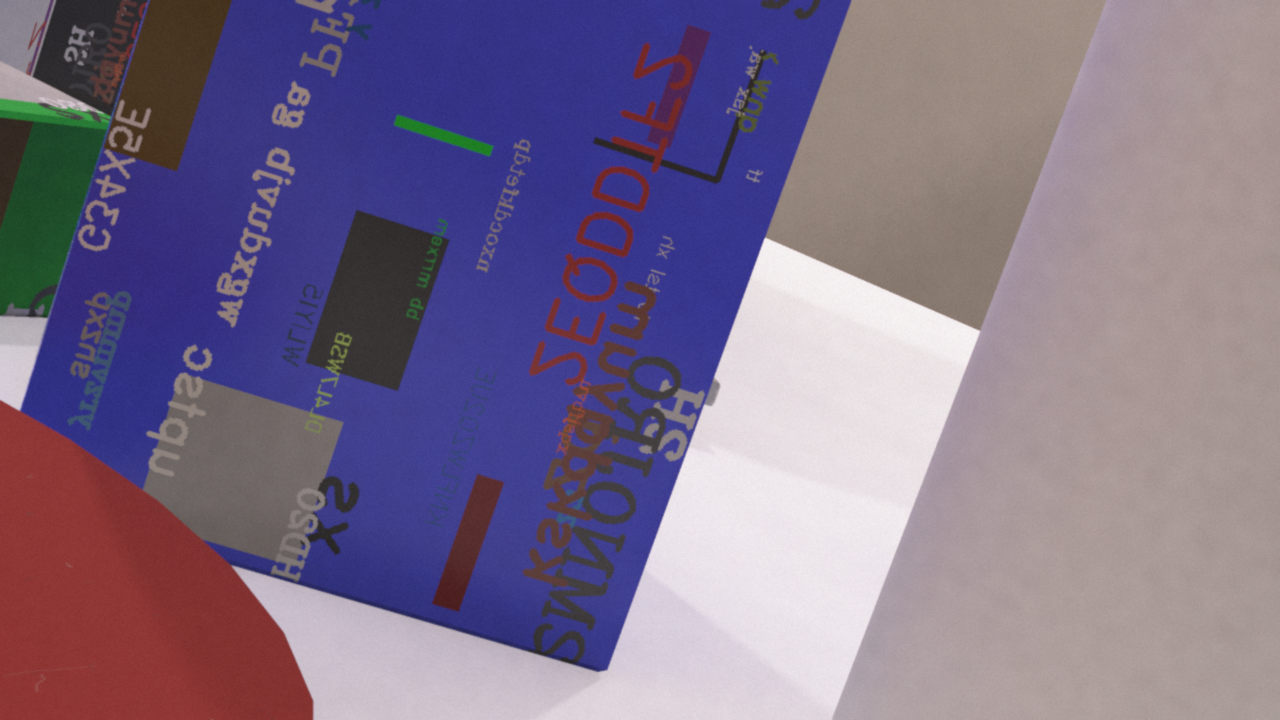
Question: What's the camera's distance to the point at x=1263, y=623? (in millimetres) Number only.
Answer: 256

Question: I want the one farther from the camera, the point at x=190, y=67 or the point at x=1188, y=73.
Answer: point at x=190, y=67

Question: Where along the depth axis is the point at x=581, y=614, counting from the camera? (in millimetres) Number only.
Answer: 337

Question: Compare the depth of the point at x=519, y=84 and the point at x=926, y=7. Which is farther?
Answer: point at x=926, y=7

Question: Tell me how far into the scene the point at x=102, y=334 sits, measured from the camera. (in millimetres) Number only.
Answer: 322

